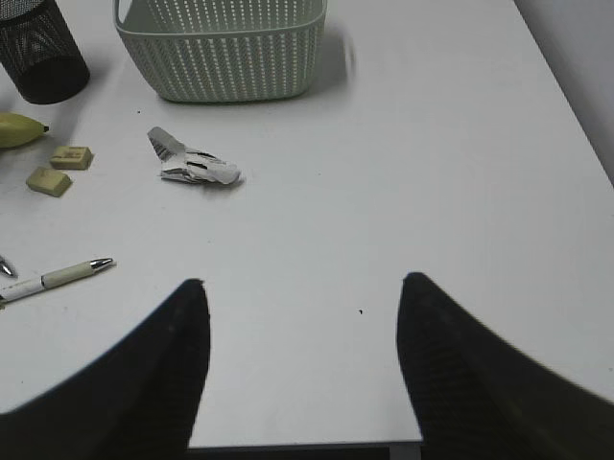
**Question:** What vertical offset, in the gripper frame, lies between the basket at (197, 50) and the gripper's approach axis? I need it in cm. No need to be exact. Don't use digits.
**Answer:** Up: three centimetres.

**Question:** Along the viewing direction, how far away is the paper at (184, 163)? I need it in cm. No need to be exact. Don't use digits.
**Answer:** Forty-four centimetres.

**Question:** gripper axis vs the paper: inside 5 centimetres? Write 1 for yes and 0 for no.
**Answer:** 0

